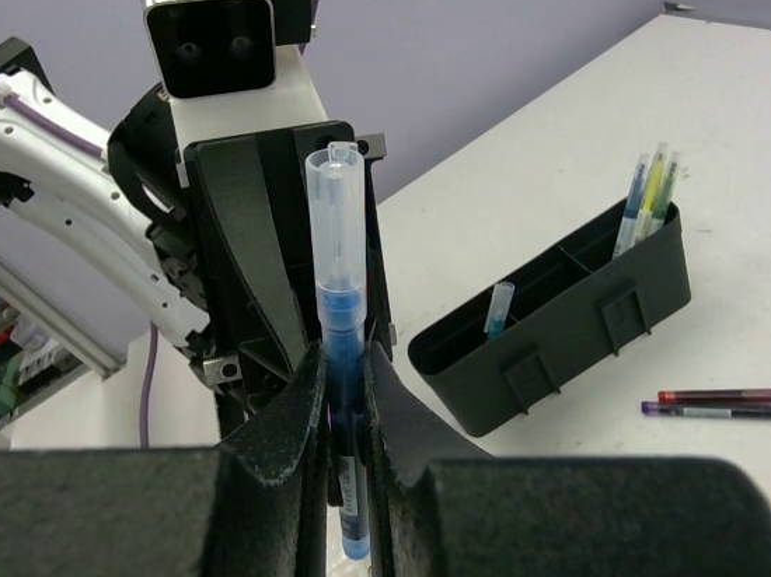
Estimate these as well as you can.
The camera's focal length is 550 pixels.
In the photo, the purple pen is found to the right of the gripper.
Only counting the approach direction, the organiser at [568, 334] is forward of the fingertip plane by 6.4 inches.
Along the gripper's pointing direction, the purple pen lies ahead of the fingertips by 3.7 inches.
